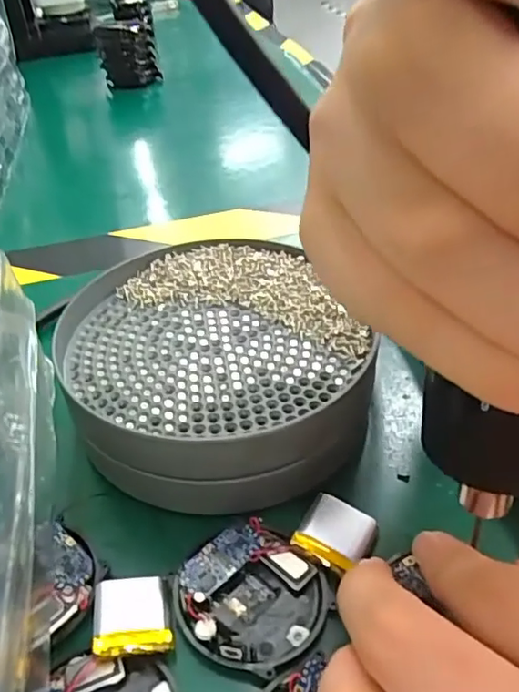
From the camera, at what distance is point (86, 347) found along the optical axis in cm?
21.8

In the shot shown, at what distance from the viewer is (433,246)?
0.301 ft

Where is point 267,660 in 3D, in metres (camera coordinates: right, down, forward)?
(0.002, 0.084, 0.152)

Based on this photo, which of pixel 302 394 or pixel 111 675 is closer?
pixel 111 675

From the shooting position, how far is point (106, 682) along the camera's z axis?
147 millimetres

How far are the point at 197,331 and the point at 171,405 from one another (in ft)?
0.13

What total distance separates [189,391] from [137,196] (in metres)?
0.71

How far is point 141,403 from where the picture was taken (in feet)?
0.64

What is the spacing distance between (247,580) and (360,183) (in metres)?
0.12

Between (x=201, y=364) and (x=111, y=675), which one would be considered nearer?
(x=111, y=675)

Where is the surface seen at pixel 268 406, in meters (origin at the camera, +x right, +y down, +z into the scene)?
(0.003, 0.020, 0.191)

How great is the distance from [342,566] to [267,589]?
0.076ft

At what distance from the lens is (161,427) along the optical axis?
18.5cm

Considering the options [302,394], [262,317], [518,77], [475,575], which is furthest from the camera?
[262,317]

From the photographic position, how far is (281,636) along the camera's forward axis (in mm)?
158

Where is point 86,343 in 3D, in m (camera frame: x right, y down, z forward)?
(-0.066, -0.001, 0.219)

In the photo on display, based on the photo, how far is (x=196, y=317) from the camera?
0.755 ft

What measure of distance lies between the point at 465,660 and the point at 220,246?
0.602 ft

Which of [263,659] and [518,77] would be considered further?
[263,659]

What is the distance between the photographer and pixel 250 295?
23.4cm

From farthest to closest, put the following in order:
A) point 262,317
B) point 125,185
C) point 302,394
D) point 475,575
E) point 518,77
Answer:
point 125,185 > point 262,317 > point 302,394 > point 475,575 > point 518,77

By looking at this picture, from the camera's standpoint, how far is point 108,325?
22.8 cm

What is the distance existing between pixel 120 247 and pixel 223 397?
0.578ft
